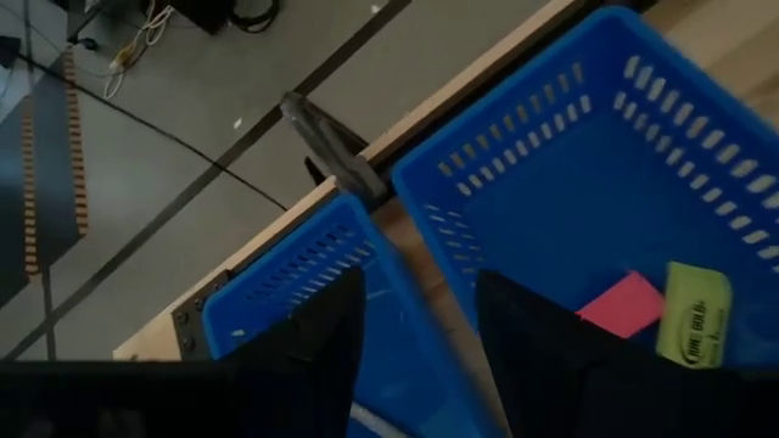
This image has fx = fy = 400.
Is the bright-blue plastic bin located at (597,177) to the left of the tool center point of the end effector?
1) No
2) Yes
1) No
If the goal is to move the gripper away from the yellow eraser, is the correct sideways direction left or right?
1) left
2) right
1) left
Down or up: in the picture, where is the yellow eraser compared with the bright-blue plastic bin located at (597,177)?
1) down
2) up
1) down
